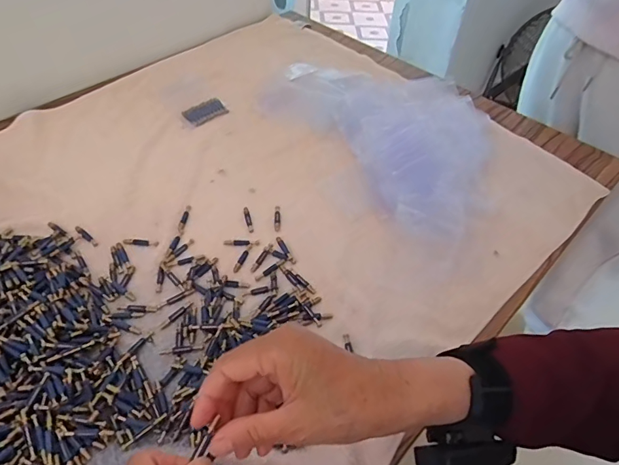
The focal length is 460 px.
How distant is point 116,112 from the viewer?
2.159 feet

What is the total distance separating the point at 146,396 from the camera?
0.397 m

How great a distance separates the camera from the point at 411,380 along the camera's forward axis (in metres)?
0.283

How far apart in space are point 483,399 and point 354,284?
0.206 metres

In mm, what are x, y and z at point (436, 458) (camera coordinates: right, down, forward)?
(83, 147, 296)

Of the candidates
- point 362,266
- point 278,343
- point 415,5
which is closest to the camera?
point 278,343

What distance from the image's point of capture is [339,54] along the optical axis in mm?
794

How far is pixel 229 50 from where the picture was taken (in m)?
0.792

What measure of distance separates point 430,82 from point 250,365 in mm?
587

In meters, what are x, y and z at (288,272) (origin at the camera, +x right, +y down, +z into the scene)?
(-0.023, 0.043, 0.493)

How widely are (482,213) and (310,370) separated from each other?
0.356 m

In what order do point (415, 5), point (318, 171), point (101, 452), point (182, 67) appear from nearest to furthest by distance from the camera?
point (101, 452) < point (318, 171) < point (182, 67) < point (415, 5)

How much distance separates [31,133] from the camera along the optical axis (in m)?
0.620

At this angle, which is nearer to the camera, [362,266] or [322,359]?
[322,359]

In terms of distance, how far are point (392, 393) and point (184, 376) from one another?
0.212 metres

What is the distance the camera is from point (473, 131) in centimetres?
61.1

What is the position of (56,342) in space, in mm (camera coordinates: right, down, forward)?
(-230, 100, 415)

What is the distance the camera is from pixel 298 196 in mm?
573

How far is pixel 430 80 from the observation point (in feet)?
2.378

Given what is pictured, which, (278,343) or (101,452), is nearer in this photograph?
(278,343)

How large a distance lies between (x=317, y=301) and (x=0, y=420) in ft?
0.947

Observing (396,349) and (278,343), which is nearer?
(278,343)

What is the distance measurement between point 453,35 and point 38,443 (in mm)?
1635
